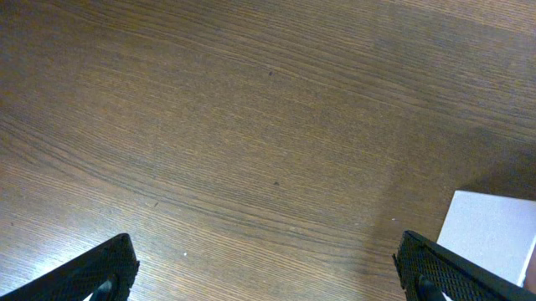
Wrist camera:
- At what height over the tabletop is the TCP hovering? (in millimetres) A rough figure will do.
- 182 mm
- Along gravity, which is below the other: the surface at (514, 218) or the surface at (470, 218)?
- The surface at (470, 218)
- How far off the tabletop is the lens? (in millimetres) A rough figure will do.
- 279 mm
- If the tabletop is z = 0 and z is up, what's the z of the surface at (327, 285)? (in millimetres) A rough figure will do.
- 0 mm
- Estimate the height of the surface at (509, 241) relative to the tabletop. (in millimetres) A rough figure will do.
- 81 mm
